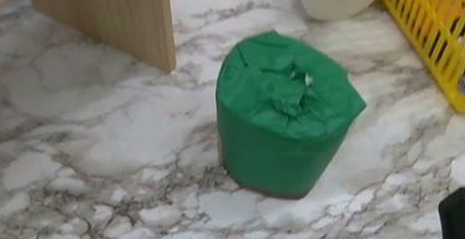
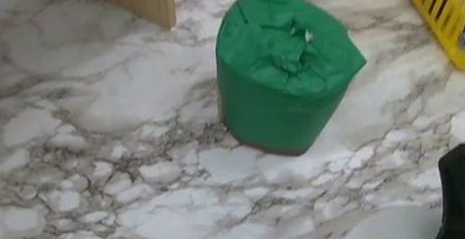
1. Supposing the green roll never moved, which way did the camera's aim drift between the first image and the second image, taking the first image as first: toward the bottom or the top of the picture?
the bottom
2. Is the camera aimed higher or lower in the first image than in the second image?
higher
